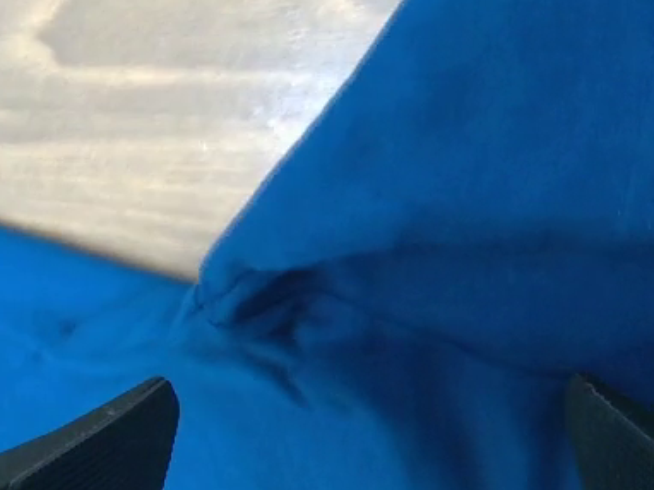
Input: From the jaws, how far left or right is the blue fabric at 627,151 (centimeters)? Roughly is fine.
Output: Right 5cm
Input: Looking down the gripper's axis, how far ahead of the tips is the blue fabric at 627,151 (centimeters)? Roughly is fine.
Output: Approx. 3cm
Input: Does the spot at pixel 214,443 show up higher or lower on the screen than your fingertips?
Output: Lower
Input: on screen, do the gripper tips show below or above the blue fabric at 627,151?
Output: Below
